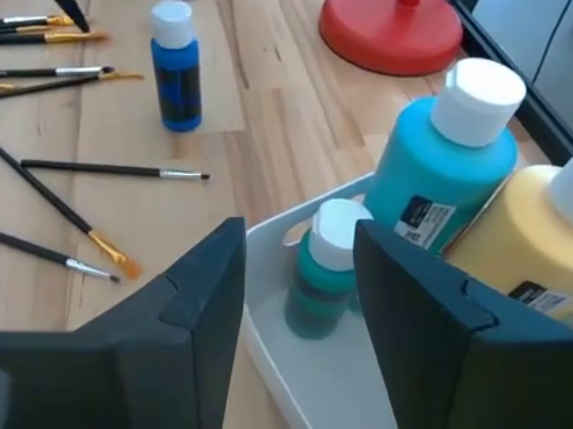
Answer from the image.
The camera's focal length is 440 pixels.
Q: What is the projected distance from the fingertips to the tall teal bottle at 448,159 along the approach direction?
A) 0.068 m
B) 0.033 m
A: A
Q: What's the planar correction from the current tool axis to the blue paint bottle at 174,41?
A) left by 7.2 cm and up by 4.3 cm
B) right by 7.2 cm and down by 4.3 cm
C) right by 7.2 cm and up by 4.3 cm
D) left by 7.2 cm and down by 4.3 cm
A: A
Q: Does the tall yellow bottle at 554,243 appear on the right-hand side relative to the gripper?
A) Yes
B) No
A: A
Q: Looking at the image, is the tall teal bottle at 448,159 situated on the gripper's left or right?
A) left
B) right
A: B
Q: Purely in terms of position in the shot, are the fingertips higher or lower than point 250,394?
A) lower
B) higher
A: B
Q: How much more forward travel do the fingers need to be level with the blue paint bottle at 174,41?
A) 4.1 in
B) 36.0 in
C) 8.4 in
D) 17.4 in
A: C
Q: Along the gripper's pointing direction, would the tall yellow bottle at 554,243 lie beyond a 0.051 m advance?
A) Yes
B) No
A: B
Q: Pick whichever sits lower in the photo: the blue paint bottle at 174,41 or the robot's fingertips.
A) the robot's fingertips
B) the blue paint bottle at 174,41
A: A
